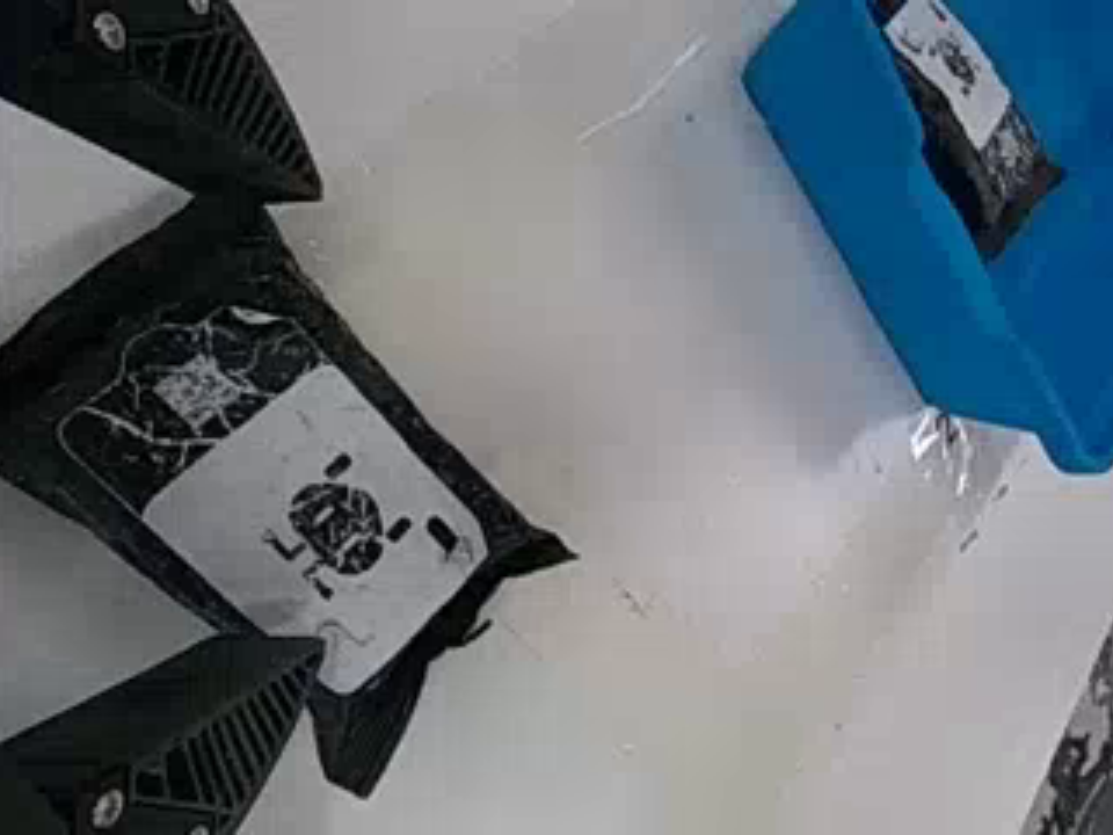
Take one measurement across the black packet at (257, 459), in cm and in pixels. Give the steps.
Actual span ≈ 12.6 cm
Opposite edges: (69, 290), (460, 642)
Span in the image = √((460 − 69)² + (642 − 290)²) = 526 px
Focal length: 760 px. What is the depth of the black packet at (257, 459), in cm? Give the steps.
Distance = focal length × actual span ÷ span in the image = 760 × 12.6 ÷ 526 = 18.2 cm
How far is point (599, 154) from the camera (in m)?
0.271
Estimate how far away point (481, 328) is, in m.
0.243
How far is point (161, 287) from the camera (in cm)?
18.3
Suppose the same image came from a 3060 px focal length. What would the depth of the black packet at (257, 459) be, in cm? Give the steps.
Distance = focal length × actual span ÷ span in the image = 3060 × 12.6 ÷ 526 = 73.3 cm
